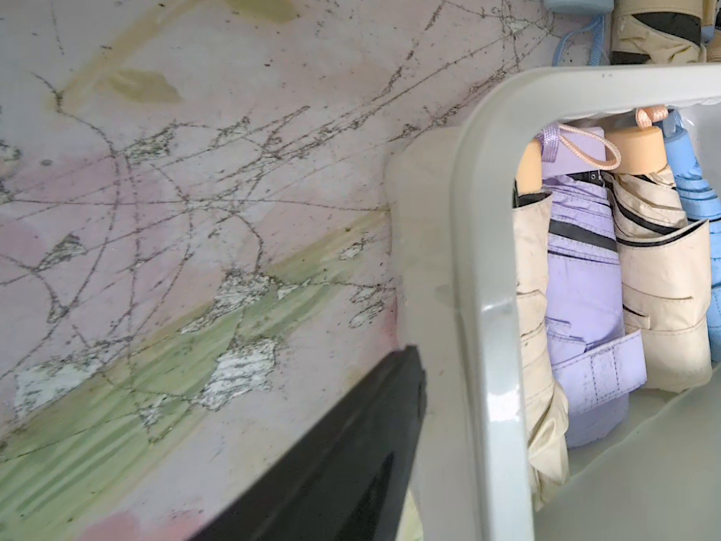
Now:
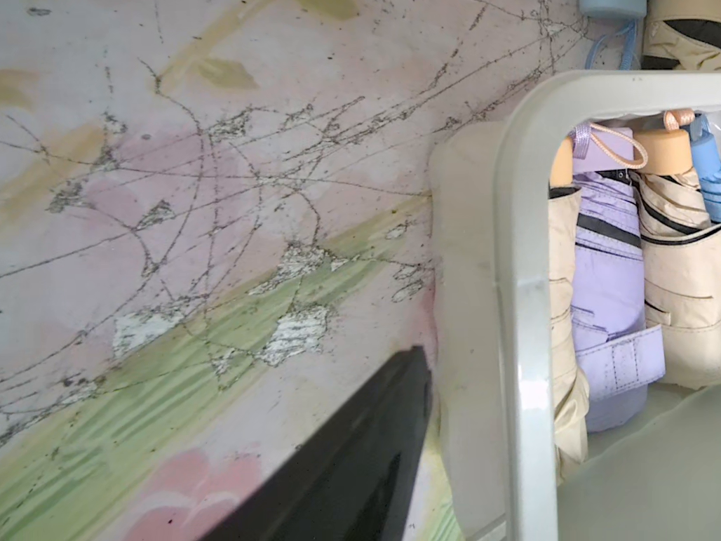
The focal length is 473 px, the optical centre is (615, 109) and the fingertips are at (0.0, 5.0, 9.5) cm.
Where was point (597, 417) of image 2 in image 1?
[577, 433]
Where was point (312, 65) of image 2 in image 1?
[247, 74]
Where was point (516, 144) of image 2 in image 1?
[475, 150]
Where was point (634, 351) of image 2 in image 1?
[614, 360]
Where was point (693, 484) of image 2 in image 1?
[680, 493]
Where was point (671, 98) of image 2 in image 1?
[643, 94]
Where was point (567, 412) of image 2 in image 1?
[545, 432]
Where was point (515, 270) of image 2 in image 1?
[480, 285]
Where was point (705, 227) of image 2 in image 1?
[683, 226]
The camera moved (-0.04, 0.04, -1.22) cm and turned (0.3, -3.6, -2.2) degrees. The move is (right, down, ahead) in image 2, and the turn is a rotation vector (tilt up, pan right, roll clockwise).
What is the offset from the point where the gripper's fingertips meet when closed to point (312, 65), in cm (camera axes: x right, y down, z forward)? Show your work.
Same point in image 1: (247, 74)
Lens distortion: small
With the camera's turn undone = (247, 74) rotated by (-0.3, 3.6, 2.2) degrees = (294, 65)
Parallax in x = 294 - 312 = -18 px
Pixels from centre = 294 - 615 = -321 px
Depth = (focal length * move right - pixels from centre * move ahead) / parallax = (473 * (-0.04) - (-321) * (-1.22)) / (-18) = (-18.92 - 391.62) / (-18) = -410.54 / (-18) = 22.8 cm
Right of the camera = (x - centre x) * depth / focal length = (312 - 615) * 22.8 / 473 = -14.6 cm
Down from the camera = (y - centre y) * depth / focal length = (65 - 109) * 22.8 / 473 = -2.1 cm
Offset = (right, down, depth) - fingertips = (-14.6, -2.1, 22.8) - (0.0, 5.0, 9.5) = (-14.6, -7.1, 13.3) cm
If I closed now, would that point be between the fingertips? no
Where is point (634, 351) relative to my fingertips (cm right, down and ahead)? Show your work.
Same point in image 1: (614, 360)
Lens distortion: small, but non-square pixels can throw off triangulation
Depth by eye ≈ 27.7 cm
Right of the camera ≈ 1.1 cm
Down from the camera ≈ 13.3 cm
Offset = (right, down, depth) - fingertips = (1.1, 13.3, 27.7) - (0.0, 5.0, 9.5) = (1.1, 8.3, 18.2) cm
If I closed now, would that point be between the fingertips? no
